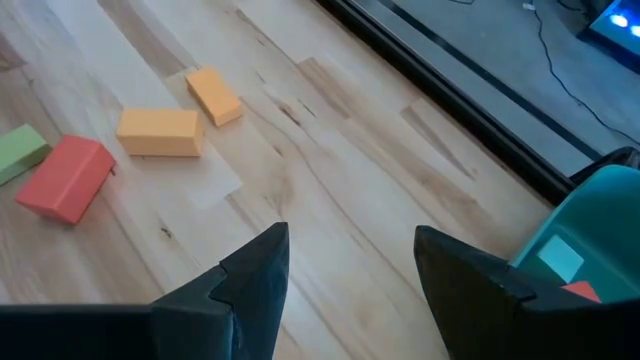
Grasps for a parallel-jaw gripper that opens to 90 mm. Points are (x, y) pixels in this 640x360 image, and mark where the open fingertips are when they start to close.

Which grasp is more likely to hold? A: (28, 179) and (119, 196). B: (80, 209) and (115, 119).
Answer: A

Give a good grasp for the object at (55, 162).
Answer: [[66, 239], [107, 141]]

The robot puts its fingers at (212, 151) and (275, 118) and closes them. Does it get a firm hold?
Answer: No

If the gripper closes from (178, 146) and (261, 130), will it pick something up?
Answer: No

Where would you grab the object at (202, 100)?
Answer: [[189, 109], [237, 89]]

